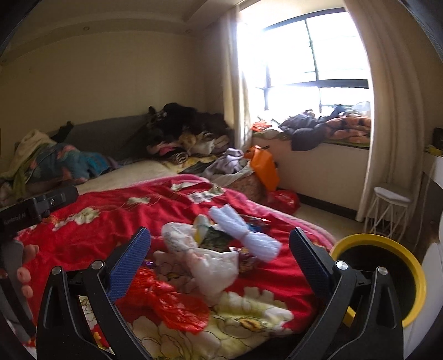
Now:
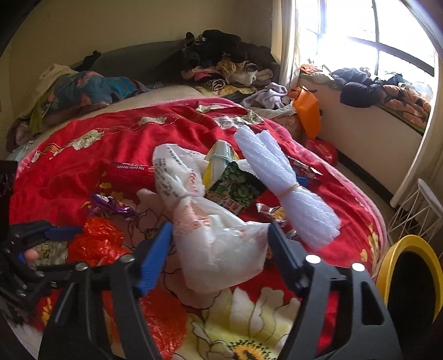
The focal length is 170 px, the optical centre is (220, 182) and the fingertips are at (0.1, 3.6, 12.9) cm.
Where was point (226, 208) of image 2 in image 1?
[211, 250]
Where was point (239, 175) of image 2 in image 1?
[215, 233]
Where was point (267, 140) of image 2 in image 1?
[228, 210]
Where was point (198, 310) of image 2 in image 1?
[212, 307]
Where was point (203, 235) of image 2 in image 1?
[203, 263]
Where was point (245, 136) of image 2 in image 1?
[214, 212]
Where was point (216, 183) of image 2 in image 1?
[203, 240]
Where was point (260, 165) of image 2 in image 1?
[226, 226]
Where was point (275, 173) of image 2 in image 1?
[234, 228]
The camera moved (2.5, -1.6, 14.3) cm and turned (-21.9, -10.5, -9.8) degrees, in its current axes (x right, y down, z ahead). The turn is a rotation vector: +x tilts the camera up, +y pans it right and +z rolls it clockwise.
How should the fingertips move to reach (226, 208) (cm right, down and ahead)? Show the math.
In image 1: (211, 250)
Lens distortion: too large to triangulate
Depth by eye ≈ 18.8 cm
Right of the camera = (x - centre x) · depth / focal length = (226 - 220) · 18.8 / 170 = 0.7 cm
Down from the camera = (y - centre y) · depth / focal length = (208 - 182) · 18.8 / 170 = 2.9 cm
From the fingertips = (right, down, depth) - fingertips = (0.7, 2.9, 18.8) - (0.1, 3.6, 12.9) = (0.6, -0.7, 5.9) cm
Would the fingertips close on that exact spot? no
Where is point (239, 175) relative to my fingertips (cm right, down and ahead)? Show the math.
In image 1: (215, 233)
Lens distortion: small
Corrected for the turn = (215, 233) rotated by (21.9, 10.5, 9.8) degrees = (243, 168)
Parallax in y = 168 - 175 = -7 px, too small to triangulate
Depth by eye ≈ 19.1 cm
Right of the camera = (x - centre x) · depth / focal length = (239 - 220) · 19.1 / 170 = 2.1 cm
Down from the camera = (y - centre y) · depth / focal length = (175 - 182) · 19.1 / 170 = -0.8 cm
From the fingertips = (right, down, depth) - fingertips = (2.1, -0.8, 19.1) - (0.1, 3.6, 12.9) = (2.0, -4.4, 6.2) cm
Would the fingertips close on that exact spot? no
